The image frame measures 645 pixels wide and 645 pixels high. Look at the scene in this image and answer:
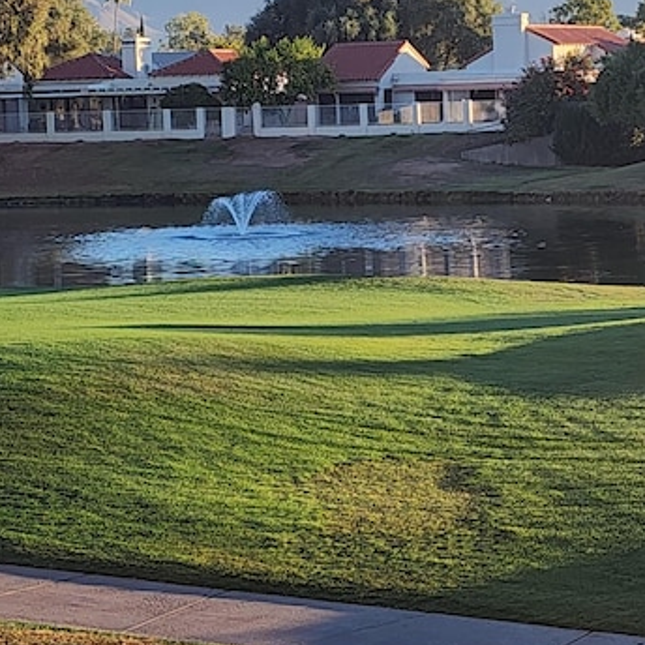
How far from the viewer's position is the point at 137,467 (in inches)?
542

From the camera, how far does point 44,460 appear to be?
46.0 feet

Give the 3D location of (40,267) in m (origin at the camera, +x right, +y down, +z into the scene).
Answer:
(-6.87, -1.36, 46.43)

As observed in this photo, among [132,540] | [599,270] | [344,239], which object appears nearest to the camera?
[132,540]

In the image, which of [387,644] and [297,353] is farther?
[297,353]

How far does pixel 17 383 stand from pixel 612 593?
6.71 metres

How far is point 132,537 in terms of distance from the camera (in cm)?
1218

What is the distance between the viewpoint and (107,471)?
13.7 meters

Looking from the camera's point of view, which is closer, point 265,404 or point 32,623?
point 32,623

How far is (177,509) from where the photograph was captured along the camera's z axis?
12738 mm

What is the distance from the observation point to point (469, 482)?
13021mm

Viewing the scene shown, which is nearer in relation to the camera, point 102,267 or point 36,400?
point 36,400

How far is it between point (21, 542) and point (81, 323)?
40.8 feet

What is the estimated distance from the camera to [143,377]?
52.0ft

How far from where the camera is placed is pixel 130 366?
637 inches

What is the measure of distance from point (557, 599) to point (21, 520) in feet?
13.3

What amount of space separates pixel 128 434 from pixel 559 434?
10.7 ft

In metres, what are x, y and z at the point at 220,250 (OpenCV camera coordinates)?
(-2.62, -1.85, 48.59)

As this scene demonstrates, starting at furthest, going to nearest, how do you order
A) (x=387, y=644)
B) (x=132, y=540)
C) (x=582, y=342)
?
(x=582, y=342)
(x=132, y=540)
(x=387, y=644)

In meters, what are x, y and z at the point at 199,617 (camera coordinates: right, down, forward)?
(-0.66, 1.58, 10.31)

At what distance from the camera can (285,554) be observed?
38.0ft

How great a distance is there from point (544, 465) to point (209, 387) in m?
3.51

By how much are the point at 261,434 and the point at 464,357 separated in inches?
166
